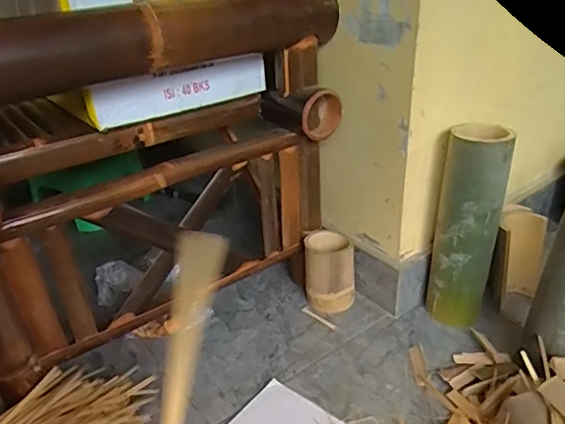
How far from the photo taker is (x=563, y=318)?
2.151ft

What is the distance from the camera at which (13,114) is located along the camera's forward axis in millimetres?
792

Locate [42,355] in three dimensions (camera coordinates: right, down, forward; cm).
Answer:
(-32.3, 19.4, 67.1)

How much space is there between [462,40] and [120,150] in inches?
21.18

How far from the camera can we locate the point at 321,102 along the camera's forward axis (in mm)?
808

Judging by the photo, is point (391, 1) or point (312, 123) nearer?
point (391, 1)

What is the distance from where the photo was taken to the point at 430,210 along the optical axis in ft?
2.713

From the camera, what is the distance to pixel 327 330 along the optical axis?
85.4cm

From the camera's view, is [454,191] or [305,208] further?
[305,208]

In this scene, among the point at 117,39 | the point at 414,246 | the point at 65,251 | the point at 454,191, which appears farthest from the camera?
the point at 414,246

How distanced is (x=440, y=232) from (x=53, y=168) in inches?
23.52

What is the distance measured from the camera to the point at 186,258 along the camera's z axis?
0.477 m

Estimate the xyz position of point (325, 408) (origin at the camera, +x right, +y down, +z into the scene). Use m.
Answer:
(0.060, 0.276, 0.700)

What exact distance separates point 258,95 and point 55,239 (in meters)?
0.397

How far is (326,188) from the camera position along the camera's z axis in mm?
971

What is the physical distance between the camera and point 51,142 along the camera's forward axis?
67.6cm

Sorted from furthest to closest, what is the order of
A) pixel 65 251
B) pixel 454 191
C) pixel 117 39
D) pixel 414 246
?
pixel 414 246 > pixel 454 191 > pixel 65 251 > pixel 117 39

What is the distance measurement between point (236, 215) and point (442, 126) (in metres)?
0.579

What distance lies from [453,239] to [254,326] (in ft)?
1.193

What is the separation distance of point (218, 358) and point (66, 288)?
10.68 inches

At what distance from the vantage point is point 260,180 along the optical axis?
80.6 centimetres

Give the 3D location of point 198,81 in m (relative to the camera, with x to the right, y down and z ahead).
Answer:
(-0.125, -0.195, 0.743)

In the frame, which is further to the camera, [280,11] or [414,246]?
[414,246]
